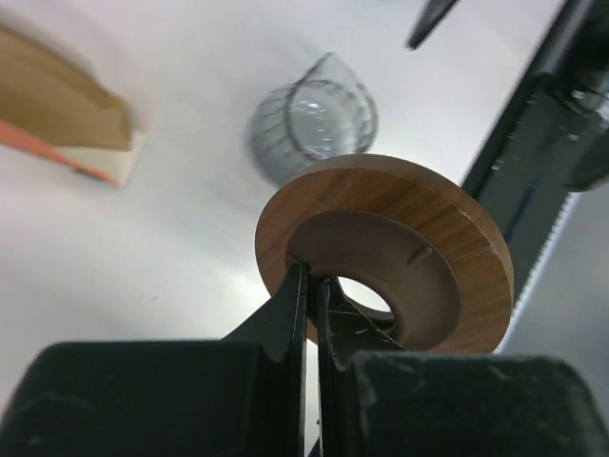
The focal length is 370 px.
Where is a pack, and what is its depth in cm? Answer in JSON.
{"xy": [67, 118], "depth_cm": 28.0}
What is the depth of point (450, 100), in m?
0.43
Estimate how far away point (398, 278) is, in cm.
12.5
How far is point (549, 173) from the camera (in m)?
0.47
